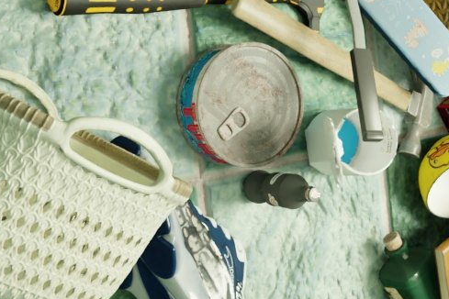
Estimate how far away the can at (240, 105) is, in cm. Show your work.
Edge pixels: (176, 104), (303, 104)
Actual size: about 13.3 cm
Size in the image = 303 - 176 = 127 px
Focal length: about 840 px
Distance = focal length * actual size / size in the image = 840 * 13.3 / 127 = 88.0 cm
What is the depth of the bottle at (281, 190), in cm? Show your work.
Edge pixels: (241, 186), (320, 193)
Actual size: about 8.2 cm
Size in the image = sqrt((320 - 241)^2 + (193 - 186)^2) = 79 px
Distance = focal length * actual size / size in the image = 840 * 8.2 / 79 = 87.2 cm
